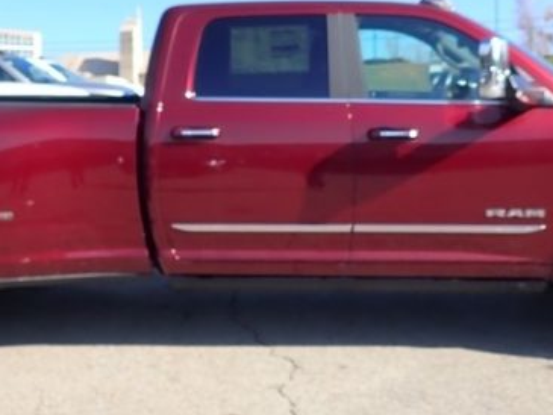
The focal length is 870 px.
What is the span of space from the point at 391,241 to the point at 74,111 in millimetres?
1828

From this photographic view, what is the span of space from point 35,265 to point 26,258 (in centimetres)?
7

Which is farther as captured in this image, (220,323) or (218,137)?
(220,323)

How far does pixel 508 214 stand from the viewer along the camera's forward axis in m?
4.60

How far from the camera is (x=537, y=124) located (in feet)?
14.9

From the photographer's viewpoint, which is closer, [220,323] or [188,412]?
[188,412]

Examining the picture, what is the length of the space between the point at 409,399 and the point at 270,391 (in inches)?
26.9

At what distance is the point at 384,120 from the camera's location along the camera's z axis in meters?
4.52

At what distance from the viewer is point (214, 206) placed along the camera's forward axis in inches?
182

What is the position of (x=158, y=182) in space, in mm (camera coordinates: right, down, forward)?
(-629, -134, 4586)

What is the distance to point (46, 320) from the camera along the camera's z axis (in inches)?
223

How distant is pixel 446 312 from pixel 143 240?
2.17m

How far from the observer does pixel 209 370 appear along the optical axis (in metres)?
4.72

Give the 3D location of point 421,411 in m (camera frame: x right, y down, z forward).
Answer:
(0.68, 0.95, 4.18)

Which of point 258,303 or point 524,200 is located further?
point 258,303

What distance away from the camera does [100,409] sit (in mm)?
4214

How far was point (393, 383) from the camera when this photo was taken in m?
4.51

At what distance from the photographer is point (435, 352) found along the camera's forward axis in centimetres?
500

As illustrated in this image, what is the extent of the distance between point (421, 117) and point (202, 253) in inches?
54.3

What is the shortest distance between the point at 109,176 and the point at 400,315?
2179 millimetres

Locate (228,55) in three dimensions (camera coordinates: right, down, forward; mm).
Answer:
(-266, -833, 4690)
